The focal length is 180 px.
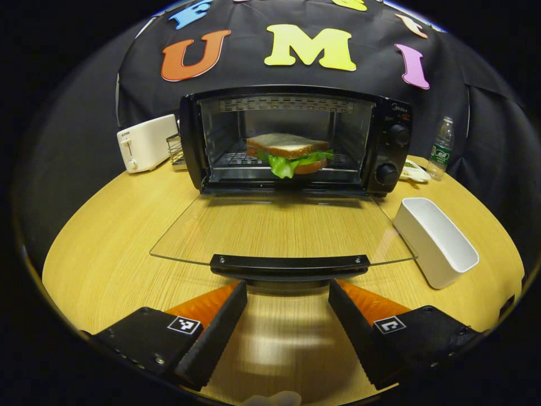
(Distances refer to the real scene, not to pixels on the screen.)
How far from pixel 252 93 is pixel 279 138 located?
0.351 ft

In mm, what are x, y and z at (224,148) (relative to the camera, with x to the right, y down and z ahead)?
(-92, -120, 329)

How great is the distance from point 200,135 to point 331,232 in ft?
0.81

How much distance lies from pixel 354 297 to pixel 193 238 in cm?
20.8

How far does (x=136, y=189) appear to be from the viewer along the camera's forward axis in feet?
1.17

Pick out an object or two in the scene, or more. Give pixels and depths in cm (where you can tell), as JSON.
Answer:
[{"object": "black electric oven", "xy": [292, 137], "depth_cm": 28.5}, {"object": "door handle", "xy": [290, 263], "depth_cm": 13.9}, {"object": "white rectangular tray", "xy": [437, 241]}]

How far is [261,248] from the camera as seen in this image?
0.688 ft

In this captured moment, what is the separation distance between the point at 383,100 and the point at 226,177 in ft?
0.90

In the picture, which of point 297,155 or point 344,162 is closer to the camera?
point 297,155

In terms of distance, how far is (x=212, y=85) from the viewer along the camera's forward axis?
0.50 meters

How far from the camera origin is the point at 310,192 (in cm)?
26.8

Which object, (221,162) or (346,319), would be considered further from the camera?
(221,162)

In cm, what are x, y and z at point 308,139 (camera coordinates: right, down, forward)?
(6.0, -11.8, 27.2)

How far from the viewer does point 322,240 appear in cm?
21.3

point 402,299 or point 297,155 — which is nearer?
point 402,299

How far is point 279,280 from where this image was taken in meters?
0.14

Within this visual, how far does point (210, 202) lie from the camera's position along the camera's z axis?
295 millimetres

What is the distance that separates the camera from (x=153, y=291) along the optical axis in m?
0.15
